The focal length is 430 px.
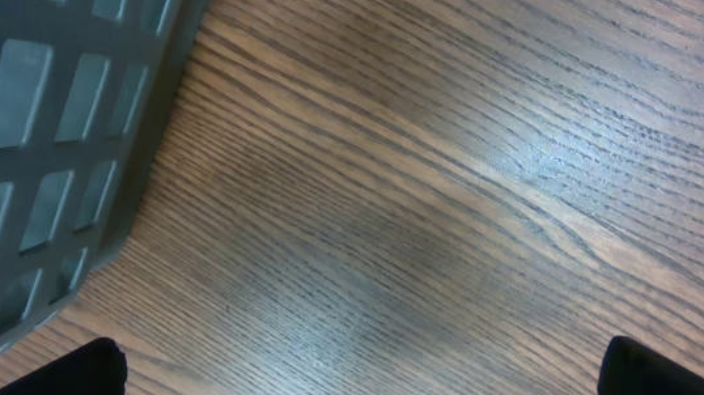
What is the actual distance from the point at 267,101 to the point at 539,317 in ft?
0.503

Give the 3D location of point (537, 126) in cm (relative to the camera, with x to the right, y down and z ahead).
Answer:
(7.5, -2.9, 17.4)

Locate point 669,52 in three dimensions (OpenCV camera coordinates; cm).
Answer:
(12.1, -5.5, 16.3)

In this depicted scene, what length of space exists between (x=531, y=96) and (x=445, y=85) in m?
0.035

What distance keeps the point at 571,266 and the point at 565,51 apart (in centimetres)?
8.8

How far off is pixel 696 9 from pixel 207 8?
195 millimetres

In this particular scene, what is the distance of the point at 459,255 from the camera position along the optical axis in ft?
0.609

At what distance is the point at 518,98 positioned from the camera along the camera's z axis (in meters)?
0.174

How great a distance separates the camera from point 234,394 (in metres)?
0.215

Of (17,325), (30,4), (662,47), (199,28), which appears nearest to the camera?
(30,4)

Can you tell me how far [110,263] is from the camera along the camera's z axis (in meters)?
0.216

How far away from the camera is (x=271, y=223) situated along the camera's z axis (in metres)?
0.198

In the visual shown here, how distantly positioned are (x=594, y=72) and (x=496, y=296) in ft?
0.327

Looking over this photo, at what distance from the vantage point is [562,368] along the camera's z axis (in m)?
0.185

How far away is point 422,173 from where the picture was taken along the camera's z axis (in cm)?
18.4

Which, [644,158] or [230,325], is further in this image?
[230,325]

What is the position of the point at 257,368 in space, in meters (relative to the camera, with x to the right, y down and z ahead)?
(-0.048, 0.086, 0.210)

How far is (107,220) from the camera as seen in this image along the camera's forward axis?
17.8 centimetres

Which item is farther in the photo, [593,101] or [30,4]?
[593,101]

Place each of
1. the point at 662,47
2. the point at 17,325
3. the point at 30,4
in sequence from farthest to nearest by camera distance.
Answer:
the point at 662,47
the point at 17,325
the point at 30,4

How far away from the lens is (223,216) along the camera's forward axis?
0.202m

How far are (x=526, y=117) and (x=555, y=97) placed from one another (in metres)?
0.013

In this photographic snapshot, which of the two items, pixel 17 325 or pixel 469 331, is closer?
pixel 17 325
